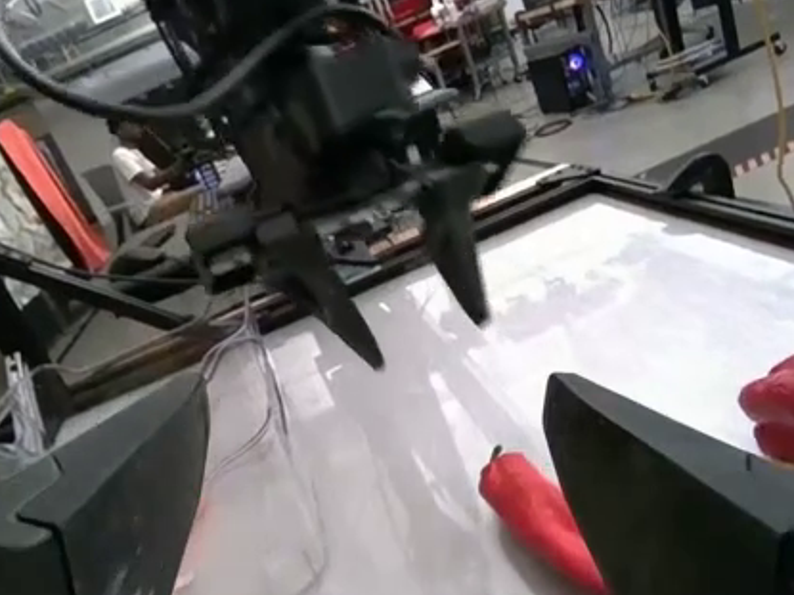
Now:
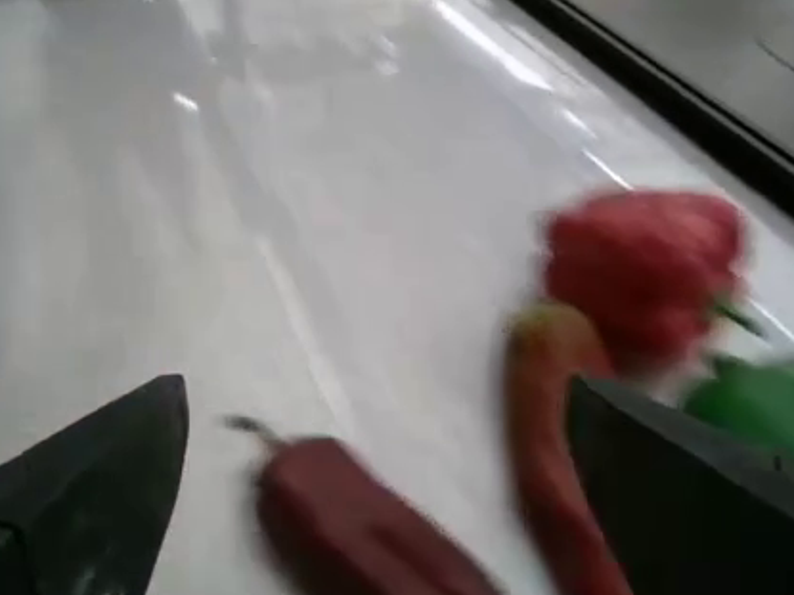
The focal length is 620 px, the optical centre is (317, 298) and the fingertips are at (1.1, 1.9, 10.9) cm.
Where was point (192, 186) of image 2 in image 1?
[453, 442]
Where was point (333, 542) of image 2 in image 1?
out of view
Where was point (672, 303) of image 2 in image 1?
out of view
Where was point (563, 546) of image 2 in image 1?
out of view
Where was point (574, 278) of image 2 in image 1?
[781, 439]
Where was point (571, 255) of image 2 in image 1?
[769, 420]
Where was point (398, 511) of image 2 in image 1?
out of view
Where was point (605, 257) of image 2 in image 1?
out of view
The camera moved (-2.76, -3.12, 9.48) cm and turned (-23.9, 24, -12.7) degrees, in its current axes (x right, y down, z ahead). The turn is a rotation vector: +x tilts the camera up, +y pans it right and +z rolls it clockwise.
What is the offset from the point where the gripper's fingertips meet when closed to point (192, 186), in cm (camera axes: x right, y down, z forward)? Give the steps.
In image 1: (453, 442)
Lens distortion: small, but the parallax is too slight for a reliable depth
Depth by eye: about 35.0 cm
Right of the camera = (x - centre x) * depth / focal length = (192 - 317) * 35.0 / 620 = -7.1 cm
Down from the camera = (y - centre y) * depth / focal length = (186 - 298) * 35.0 / 620 = -6.3 cm
From the fingertips = (right, down, depth) - fingertips = (-7.1, -6.3, 35.0) - (1.1, 1.9, 10.9) = (-8.2, -8.2, 24.1) cm
If I closed now, would that point be between the fingertips? no
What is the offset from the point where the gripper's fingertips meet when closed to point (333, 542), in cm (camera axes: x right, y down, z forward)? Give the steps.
In image 1: out of view, so can't triangulate
Depth by eye: about 18.6 cm
Right of the camera = (x - centre x) * depth / focal length = (333 - 317) * 18.6 / 620 = 0.5 cm
Down from the camera = (y - centre y) * depth / focal length = (542 - 298) * 18.6 / 620 = 7.3 cm
From the fingertips = (right, down, depth) - fingertips = (0.5, 7.3, 18.6) - (1.1, 1.9, 10.9) = (-0.6, 5.4, 7.7) cm
If I closed now, would that point be between the fingertips? no
